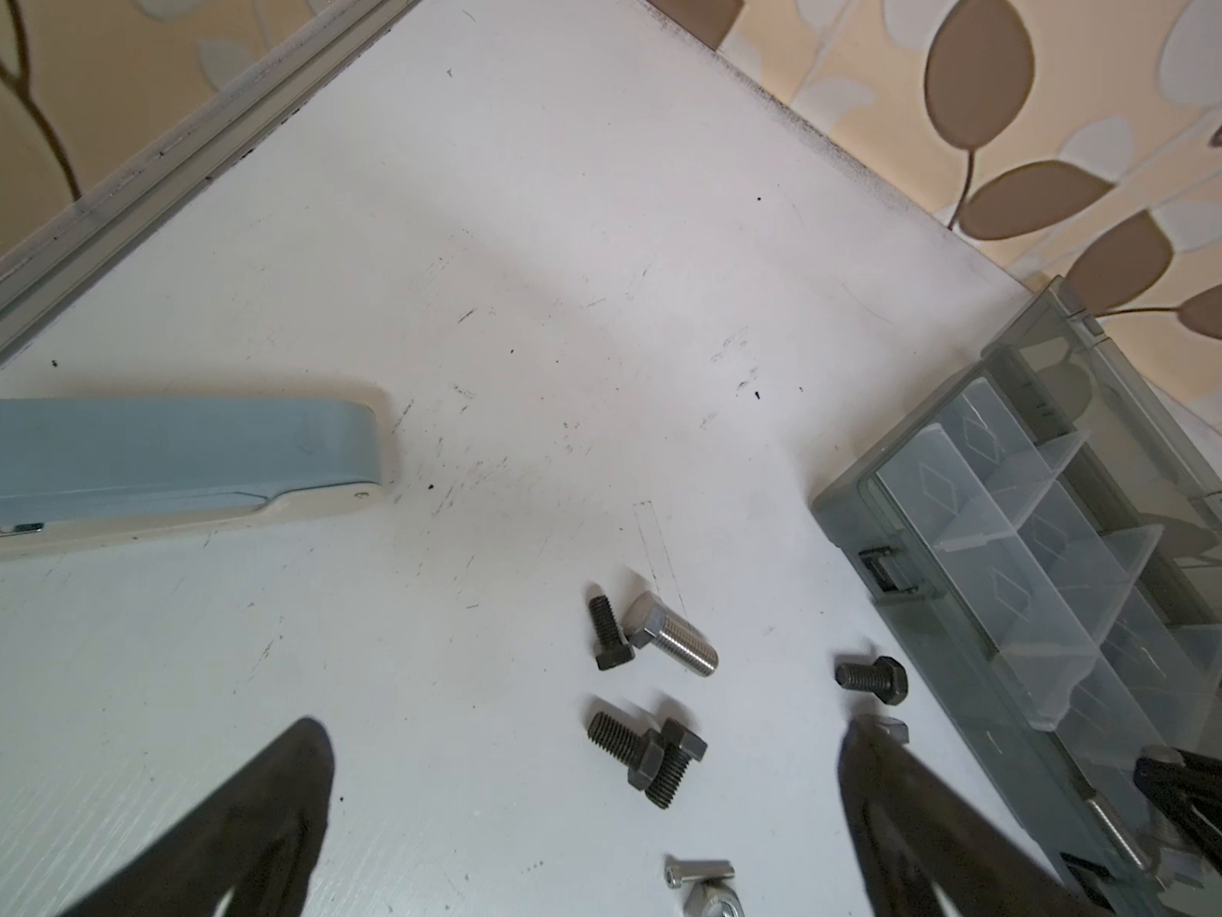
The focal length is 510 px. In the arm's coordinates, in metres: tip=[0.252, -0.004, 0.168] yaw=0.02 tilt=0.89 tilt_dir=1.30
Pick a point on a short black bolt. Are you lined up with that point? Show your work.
Short black bolt: pixel (882, 679)
Spot straight below the gripper: (467, 707)
Offset right in the image ≈ 0.226 m
Offset up in the image ≈ 0.007 m
Image right, in the arm's axes = (cos(yaw), sin(yaw)) = (cos(0.02), sin(0.02)) = (1.000, 0.020)
Image up, in the arm's axes = (-sin(yaw), cos(yaw)) = (-0.020, 1.000)
Move = offset right · image right + offset up · image up = 0.226 · (1.000, 0.020) + 0.007 · (-0.020, 1.000) = (0.226, 0.012) m
Goal = tip + move = (0.252, -0.004) + (0.226, 0.012) = (0.478, 0.008) m
Length of the move = √(0.226² + 0.012²) = 0.226 m
Lined up (within 0.02 m)? 0.226 ≥ 0.02, so no
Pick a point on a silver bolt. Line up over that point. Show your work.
Silver bolt: pixel (653, 625)
Spot straight below the gripper: (467, 707)
Offset right in the image ≈ 0.086 m
Offset up in the image ≈ 0.033 m
Image right, in the arm's axes = (cos(yaw), sin(yaw)) = (cos(0.02), sin(0.02)) = (1.000, 0.020)
Image up, in the arm's axes = (-sin(yaw), cos(yaw)) = (-0.020, 1.000)
Move = offset right · image right + offset up · image up = 0.086 · (1.000, 0.020) + 0.033 · (-0.020, 1.000) = (0.085, 0.035) m
Goal = tip + move = (0.252, -0.004) + (0.085, 0.035) = (0.337, 0.031) m
Length of the move = √(0.085² + 0.035²) = 0.092 m
Lined up to begin with (within 0.02 m)? 0.092 ≥ 0.02, so no
